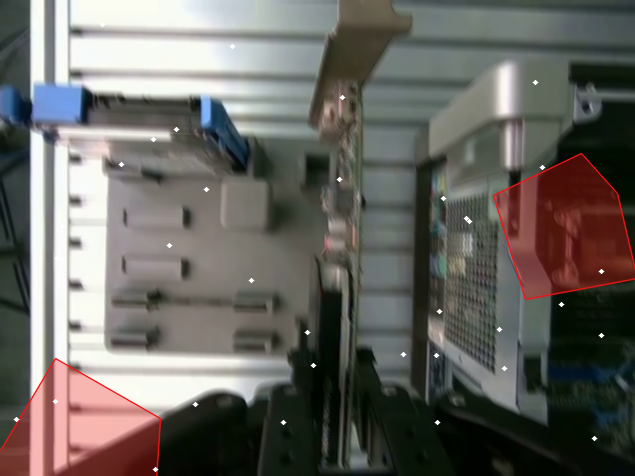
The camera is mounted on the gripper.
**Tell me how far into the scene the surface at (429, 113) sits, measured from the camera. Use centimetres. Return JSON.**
{"value_cm": 37.3}

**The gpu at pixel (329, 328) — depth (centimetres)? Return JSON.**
{"value_cm": 14.1}

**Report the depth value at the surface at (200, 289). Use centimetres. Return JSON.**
{"value_cm": 36.4}

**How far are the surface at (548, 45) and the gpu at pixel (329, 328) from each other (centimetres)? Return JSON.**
{"value_cm": 39.1}

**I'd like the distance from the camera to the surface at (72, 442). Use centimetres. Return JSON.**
{"value_cm": 37.4}

